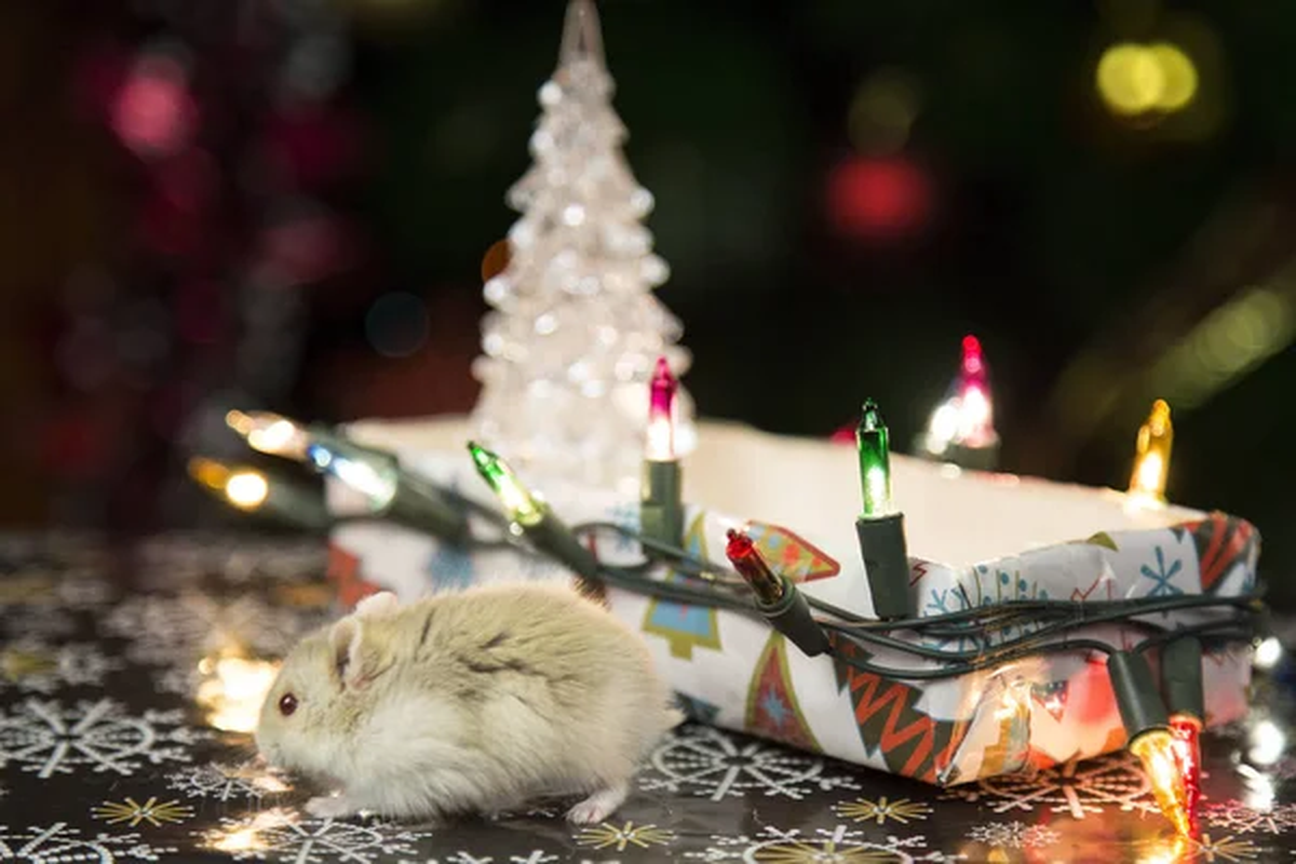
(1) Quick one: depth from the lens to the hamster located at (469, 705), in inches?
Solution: 21.3 in
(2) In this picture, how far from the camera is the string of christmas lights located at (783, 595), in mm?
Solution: 541 mm
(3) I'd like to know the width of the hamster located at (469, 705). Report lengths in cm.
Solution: 4.4 cm
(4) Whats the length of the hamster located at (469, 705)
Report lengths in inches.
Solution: 3.2 in
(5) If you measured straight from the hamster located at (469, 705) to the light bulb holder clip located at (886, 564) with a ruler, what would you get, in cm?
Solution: 8.6 cm
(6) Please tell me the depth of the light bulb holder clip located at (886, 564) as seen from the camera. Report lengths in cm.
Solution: 54.3 cm
